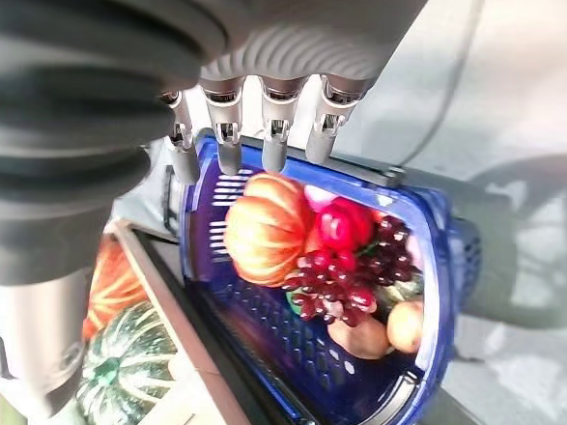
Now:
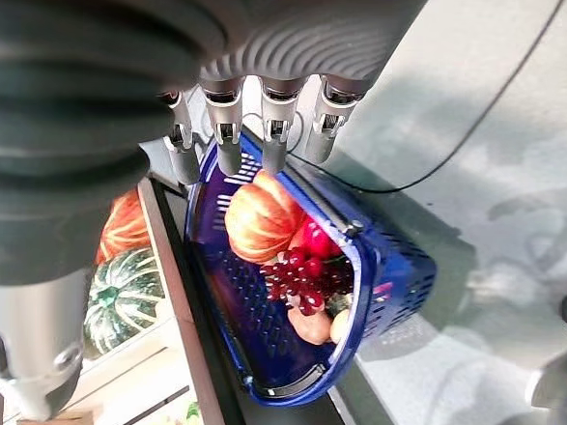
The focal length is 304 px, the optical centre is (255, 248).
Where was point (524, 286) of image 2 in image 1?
out of view
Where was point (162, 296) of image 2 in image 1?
[174, 350]
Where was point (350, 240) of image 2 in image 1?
[395, 193]
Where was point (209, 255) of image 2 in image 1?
[217, 292]
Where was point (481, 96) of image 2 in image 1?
[453, 47]
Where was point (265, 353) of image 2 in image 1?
[318, 387]
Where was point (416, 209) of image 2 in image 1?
[427, 179]
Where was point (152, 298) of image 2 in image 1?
[162, 358]
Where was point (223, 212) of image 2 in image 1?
[219, 241]
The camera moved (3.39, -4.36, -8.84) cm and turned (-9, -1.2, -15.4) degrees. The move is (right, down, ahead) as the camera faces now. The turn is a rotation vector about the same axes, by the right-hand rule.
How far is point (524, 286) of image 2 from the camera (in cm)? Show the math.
Same point in image 1: out of view, so can't triangulate
Depth ≈ 50.4 cm
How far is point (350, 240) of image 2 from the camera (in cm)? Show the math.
Same point in image 1: (395, 193)
Lens distortion: small
Corrected for the turn = (395, 193) rotated by (9, 1.2, 15.4) degrees = (424, 184)
Shift in x = 424 - 350 = 74 px
Pixels from centre = 424 - 255 = 169 px
Depth = (focal length × move right - pixels from centre × move ahead) / shift = (304 × 3.39 - 169 × (-8.84)) / 74 = (1030.56 - (-1493.96)) / 74 = 2524.52 / 74 = 34.1 cm
